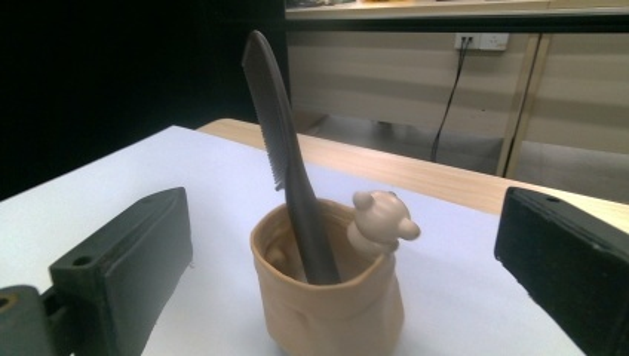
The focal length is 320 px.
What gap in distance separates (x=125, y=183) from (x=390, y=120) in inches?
51.43

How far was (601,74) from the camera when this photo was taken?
1043 mm

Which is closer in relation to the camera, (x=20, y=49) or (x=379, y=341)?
(x=379, y=341)

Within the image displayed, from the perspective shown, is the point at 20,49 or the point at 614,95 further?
the point at 614,95

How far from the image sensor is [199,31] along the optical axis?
1097mm

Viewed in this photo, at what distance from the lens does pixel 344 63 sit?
1515mm

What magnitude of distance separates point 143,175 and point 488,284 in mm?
397

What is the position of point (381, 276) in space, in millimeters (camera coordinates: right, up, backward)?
(33, -48, -156)

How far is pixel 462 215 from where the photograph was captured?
11.39 inches

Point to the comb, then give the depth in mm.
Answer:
(287, 141), 192 mm

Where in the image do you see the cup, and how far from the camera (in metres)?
[327, 312], 0.149 metres

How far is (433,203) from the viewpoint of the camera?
1.010ft

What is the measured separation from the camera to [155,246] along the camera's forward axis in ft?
0.229

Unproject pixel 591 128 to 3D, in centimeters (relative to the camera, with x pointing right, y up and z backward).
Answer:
(97.6, 17.3, -112.7)

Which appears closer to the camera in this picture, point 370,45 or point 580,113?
point 580,113

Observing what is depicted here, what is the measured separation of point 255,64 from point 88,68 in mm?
820

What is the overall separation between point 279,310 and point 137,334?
11.2 cm

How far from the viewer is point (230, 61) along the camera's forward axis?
1.227m

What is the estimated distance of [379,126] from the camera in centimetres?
202.4
